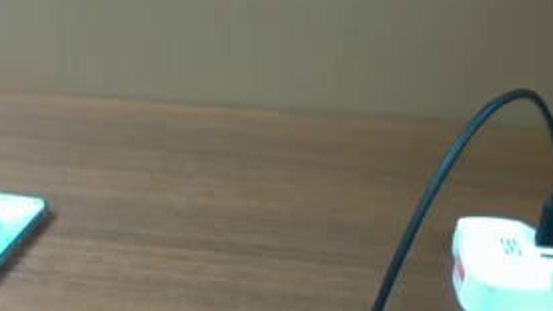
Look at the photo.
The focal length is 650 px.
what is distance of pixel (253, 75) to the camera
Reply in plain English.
About 24.4 in from the camera.
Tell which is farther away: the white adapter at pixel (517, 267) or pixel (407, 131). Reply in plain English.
Farther: pixel (407, 131)
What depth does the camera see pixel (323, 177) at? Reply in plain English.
About 20.4 in.
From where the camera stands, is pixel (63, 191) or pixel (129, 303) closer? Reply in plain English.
Pixel (129, 303), I think.
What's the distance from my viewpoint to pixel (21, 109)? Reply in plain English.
Approximately 23.6 in.
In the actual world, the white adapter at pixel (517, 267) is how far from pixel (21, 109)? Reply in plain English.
About 18.0 in.
